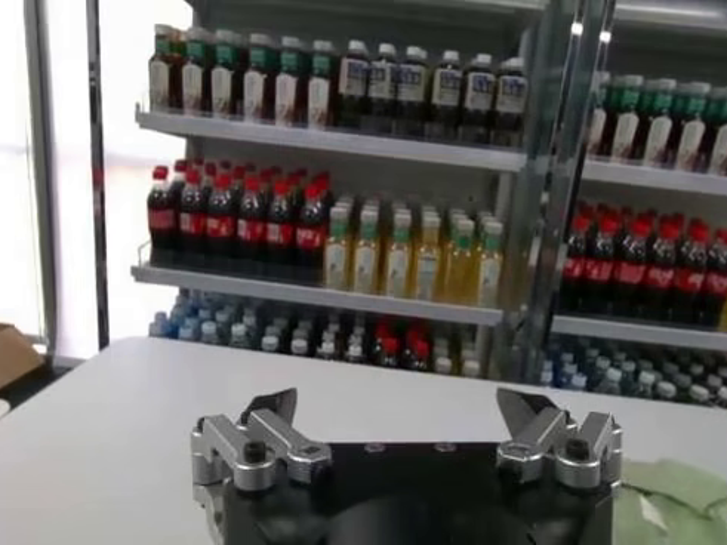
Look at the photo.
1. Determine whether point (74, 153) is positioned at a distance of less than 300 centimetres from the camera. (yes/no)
Yes.
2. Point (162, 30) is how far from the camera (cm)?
111.8 centimetres or so.
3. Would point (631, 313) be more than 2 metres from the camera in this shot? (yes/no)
No.
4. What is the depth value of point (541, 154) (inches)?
Close to 40.0 inches.
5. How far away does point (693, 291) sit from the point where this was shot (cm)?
111.9 centimetres.
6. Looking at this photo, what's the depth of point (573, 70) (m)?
About 0.933 metres from the camera.
